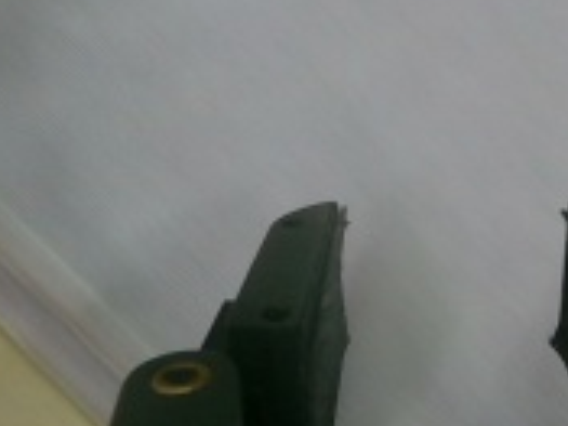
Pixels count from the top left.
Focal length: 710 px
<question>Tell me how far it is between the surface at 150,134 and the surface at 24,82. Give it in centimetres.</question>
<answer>Around 2.7cm.</answer>
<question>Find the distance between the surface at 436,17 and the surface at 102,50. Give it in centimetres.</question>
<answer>Around 8.1cm.</answer>
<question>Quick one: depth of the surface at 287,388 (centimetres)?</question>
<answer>Around 7.4cm.</answer>
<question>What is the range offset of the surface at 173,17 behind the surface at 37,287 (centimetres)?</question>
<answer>Around 3.3cm.</answer>
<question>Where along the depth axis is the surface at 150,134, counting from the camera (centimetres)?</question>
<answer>Around 14.9cm.</answer>
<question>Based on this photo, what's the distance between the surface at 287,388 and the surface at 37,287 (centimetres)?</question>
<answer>Around 7.2cm.</answer>
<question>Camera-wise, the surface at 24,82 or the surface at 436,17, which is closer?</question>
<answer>The surface at 24,82.</answer>
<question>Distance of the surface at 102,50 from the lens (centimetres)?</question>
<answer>Around 15.7cm.</answer>
